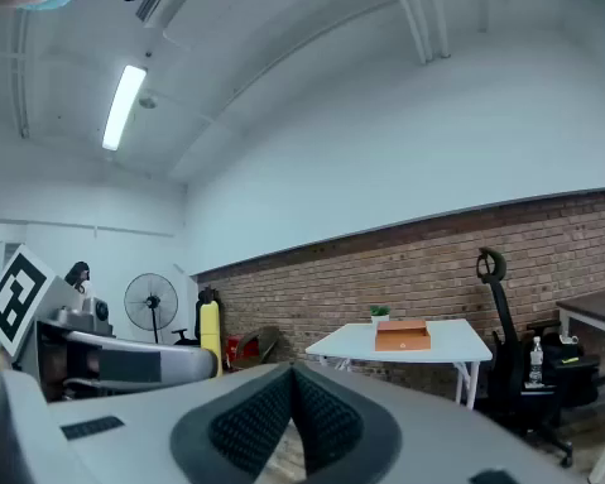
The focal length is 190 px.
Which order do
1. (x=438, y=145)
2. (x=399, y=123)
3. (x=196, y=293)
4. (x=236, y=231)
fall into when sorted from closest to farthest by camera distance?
(x=438, y=145), (x=399, y=123), (x=236, y=231), (x=196, y=293)

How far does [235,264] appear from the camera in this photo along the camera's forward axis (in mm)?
2486

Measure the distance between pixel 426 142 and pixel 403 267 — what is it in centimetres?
96.1

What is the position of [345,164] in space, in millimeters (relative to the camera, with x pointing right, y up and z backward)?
(368, 664, -1600)

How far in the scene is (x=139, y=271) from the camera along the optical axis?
2.437 meters

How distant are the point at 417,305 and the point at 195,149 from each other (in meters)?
3.443

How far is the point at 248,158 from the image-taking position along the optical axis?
2.384 m

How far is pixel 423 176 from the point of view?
124.2 centimetres

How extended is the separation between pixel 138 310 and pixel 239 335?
153.5 cm

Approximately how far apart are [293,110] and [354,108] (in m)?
0.764

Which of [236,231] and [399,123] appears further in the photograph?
[236,231]

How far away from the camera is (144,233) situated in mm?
2647

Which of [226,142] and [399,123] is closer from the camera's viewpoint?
[399,123]

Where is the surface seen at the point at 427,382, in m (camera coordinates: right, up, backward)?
(0.994, -1.044, -1.098)

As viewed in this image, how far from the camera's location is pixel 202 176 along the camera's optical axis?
3.094 meters

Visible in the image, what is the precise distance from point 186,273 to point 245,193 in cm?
194.5

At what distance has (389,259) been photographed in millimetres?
1430

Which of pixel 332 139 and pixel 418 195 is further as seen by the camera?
pixel 332 139

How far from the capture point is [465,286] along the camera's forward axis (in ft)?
3.580

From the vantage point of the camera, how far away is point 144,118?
6.205ft

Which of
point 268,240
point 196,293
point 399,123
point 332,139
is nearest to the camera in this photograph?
point 399,123

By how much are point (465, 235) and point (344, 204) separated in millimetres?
945

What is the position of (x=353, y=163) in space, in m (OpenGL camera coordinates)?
(0.424, 0.663, -1.562)
